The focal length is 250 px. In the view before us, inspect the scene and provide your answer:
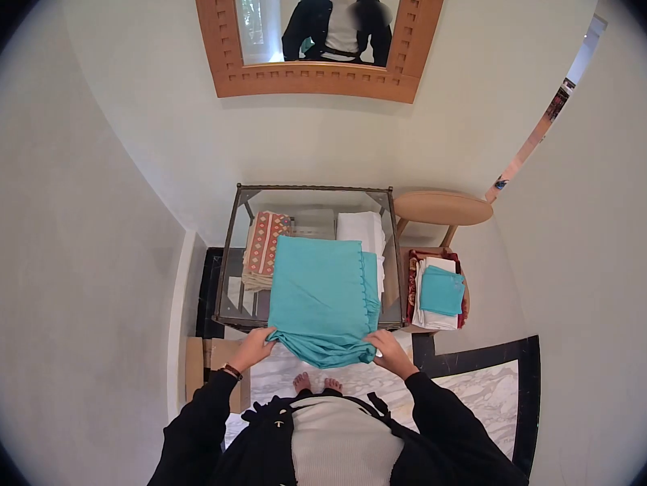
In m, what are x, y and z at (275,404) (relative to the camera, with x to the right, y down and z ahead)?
(-0.103, 0.340, 0.440)

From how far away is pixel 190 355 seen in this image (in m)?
1.074

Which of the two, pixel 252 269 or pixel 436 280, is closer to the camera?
pixel 252 269

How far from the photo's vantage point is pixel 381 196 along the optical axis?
86.8 cm

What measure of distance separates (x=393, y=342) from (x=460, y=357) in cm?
124.8

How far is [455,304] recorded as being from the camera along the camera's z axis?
0.900 meters

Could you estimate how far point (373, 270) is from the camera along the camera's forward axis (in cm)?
71.2

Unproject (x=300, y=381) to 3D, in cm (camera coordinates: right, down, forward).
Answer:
(-13.7, 80.0, 128.4)

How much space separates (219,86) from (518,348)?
2.396 m

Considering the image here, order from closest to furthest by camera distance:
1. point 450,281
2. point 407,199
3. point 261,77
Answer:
point 261,77 < point 407,199 < point 450,281

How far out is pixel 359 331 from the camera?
61.4 cm

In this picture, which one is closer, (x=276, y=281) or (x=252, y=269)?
(x=276, y=281)

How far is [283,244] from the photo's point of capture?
29.24 inches

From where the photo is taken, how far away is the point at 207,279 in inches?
59.25

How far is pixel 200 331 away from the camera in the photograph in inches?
53.92

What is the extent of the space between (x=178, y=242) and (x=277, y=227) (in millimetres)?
726

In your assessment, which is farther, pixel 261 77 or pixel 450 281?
pixel 450 281

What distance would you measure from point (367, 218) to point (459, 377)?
1.315 metres

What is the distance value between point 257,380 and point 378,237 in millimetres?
1090

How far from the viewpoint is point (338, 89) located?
0.575 metres

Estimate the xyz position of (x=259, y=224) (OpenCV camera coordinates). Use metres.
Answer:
(-0.244, -0.070, 0.936)

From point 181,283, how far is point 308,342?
0.996m

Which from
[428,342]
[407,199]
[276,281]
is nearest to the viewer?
[276,281]
